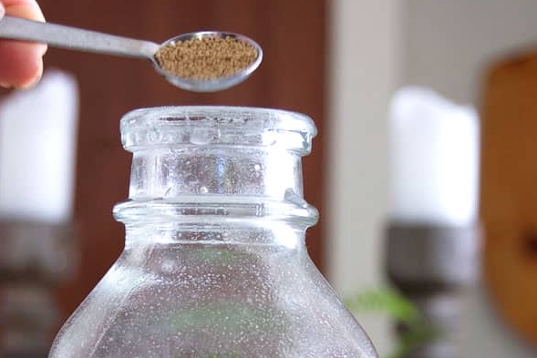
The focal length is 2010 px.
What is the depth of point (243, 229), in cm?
56.8
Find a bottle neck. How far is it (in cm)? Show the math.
Location: (216, 196)
Edges: (117, 205), (313, 207)
Size in pixels = √((313 − 117)² + (207 − 205)²) = 196 px
Actual size ≈ 5.5 cm
Distance = focal length × actual size / size in pixels = 2010 × 5.5 / 196 = 56.4 cm
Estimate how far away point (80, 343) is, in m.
0.56
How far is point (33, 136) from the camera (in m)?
1.57
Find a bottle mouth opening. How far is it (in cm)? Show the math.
Location: (217, 127)
Edges: (119, 126), (316, 129)
Size in pixels = √((316 − 119)² + (129 − 126)²) = 197 px
Actual size ≈ 5.4 cm
Distance = focal length × actual size / size in pixels = 2010 × 5.4 / 197 = 55.1 cm
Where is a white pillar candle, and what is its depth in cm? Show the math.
Location: (34, 150)
Edges: (22, 219), (47, 73)
Size in pixels = √((47 − 22)² + (219 − 73)²) = 148 px
Actual size ≈ 11.7 cm
Distance = focal length × actual size / size in pixels = 2010 × 11.7 / 148 = 158.9 cm
